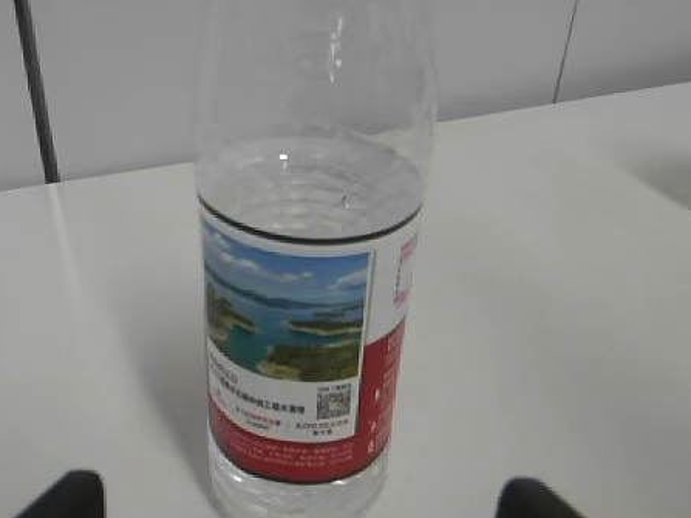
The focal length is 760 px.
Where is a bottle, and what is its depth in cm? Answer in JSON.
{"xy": [317, 85], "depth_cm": 17.2}
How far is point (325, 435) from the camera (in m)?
0.22
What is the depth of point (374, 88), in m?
0.53
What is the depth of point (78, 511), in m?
0.10
